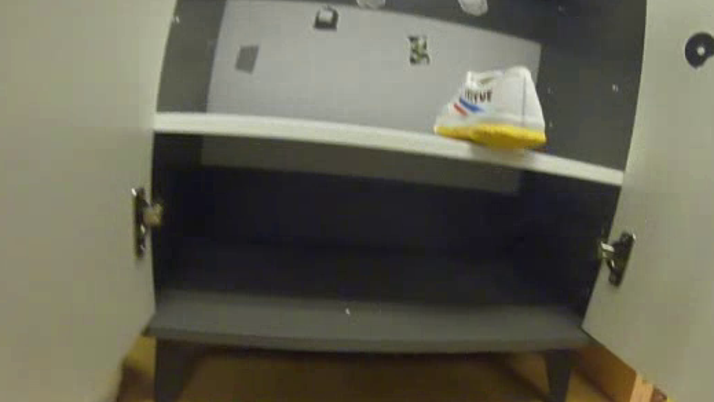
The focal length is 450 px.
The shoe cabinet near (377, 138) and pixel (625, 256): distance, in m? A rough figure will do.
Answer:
0.28 m
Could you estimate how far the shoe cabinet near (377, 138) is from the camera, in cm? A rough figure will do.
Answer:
38 cm
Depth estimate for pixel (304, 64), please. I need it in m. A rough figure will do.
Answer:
0.63 m
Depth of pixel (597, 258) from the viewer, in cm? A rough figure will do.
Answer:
45 cm
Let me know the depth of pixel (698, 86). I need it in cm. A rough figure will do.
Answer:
30 cm
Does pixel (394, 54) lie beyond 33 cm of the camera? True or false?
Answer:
True
